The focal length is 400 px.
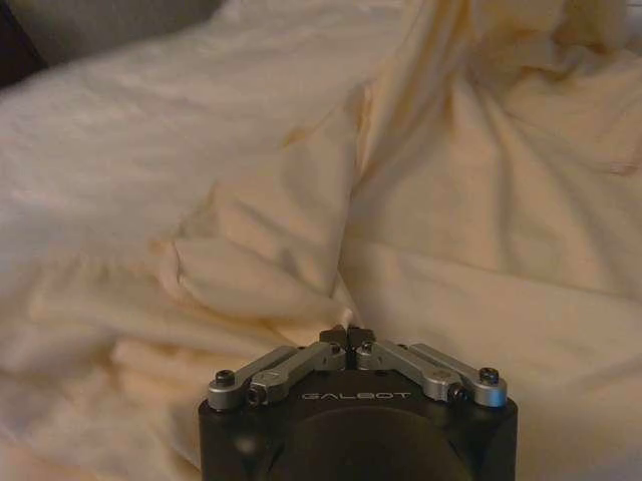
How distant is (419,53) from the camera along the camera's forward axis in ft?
1.13

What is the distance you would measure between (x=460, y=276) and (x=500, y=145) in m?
0.14

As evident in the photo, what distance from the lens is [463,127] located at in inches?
13.96

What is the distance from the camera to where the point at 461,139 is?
347mm

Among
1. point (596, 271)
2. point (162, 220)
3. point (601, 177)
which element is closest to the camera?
point (596, 271)

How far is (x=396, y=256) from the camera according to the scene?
0.958 ft

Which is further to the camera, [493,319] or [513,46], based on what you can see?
[513,46]

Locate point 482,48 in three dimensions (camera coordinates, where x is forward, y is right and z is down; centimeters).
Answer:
(38.8, 15.7, -19.4)

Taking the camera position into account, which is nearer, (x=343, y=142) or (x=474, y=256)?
(x=474, y=256)

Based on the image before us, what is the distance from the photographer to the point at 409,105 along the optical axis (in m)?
0.35

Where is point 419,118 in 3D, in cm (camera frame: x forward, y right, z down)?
(35.8, 8.8, -11.5)

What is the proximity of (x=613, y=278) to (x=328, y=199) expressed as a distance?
0.628 feet

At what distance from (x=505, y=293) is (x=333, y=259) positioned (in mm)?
111

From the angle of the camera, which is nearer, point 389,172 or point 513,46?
point 389,172

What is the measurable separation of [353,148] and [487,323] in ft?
0.57

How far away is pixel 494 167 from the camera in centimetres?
31.7

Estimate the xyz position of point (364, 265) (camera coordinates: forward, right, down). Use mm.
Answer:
(304, 32, 15)

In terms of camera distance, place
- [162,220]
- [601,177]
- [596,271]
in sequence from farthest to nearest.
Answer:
1. [162,220]
2. [601,177]
3. [596,271]

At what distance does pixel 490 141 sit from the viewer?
33.5 cm

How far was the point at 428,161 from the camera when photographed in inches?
13.39

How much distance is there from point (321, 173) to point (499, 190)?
0.454 feet

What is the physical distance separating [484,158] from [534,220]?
0.245ft

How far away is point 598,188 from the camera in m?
0.28
